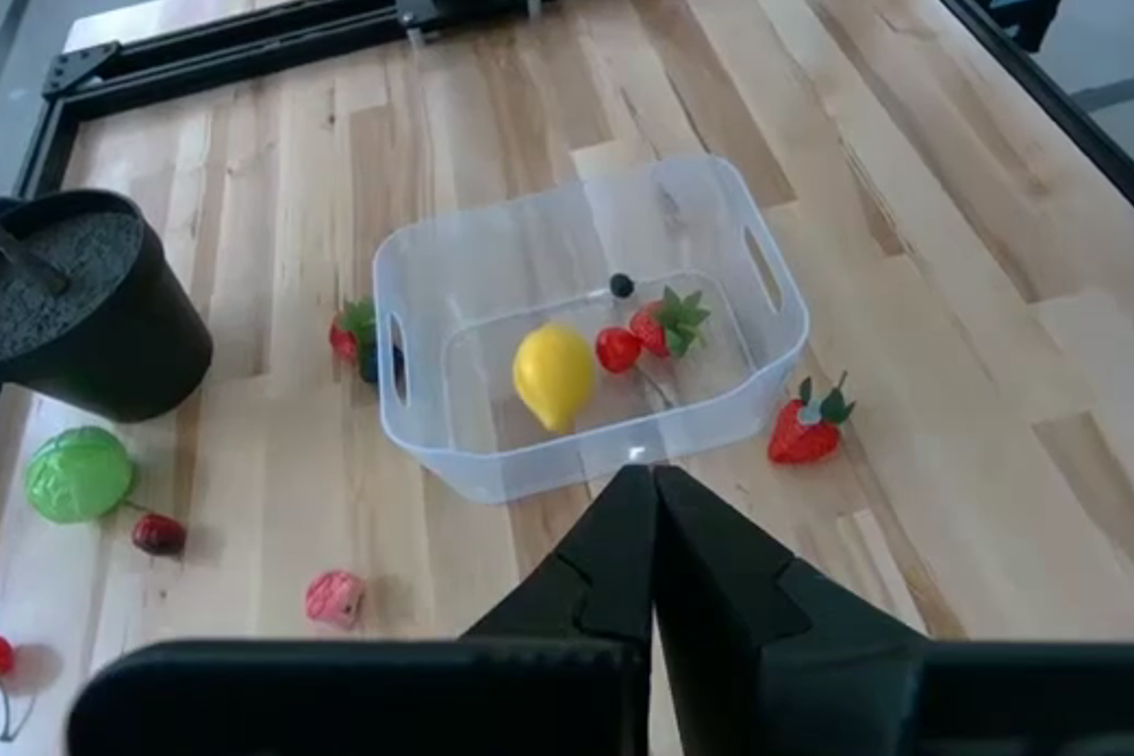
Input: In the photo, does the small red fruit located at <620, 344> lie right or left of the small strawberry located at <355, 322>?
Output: Right.
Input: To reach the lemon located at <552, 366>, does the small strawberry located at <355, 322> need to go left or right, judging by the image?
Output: Right.
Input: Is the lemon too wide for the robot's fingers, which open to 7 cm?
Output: No.
